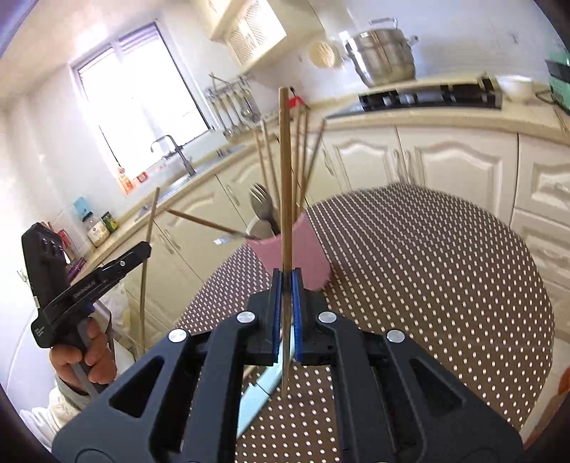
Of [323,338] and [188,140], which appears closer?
[323,338]

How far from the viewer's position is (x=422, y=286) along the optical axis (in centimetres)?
22.3

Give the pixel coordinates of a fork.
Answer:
(262, 203)

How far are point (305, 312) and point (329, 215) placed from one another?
372mm

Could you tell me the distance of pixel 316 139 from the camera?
2.994ft

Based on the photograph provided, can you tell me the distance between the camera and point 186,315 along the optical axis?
361 millimetres

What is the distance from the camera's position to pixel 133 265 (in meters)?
0.22

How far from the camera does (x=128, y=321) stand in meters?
1.02

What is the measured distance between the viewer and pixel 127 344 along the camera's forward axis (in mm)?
1024

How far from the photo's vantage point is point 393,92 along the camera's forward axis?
0.63m

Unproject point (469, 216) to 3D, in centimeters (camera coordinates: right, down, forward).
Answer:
(29.5, -0.6, 26.3)

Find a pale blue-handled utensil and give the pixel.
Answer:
[265,388]

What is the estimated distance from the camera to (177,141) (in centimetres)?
156.9

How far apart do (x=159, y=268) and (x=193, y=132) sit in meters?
1.13

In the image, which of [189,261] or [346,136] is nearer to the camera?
[346,136]

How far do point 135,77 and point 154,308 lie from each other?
180.0 centimetres

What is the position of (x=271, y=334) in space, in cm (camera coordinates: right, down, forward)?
(-0.5, 4.2, 7.2)

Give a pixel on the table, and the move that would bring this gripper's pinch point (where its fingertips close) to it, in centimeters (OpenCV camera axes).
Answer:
(428,285), offset (17.3, 4.4, 9.2)

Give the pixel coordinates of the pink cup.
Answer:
(296, 249)

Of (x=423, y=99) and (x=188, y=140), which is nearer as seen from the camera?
(x=423, y=99)

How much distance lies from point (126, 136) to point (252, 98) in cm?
110.5
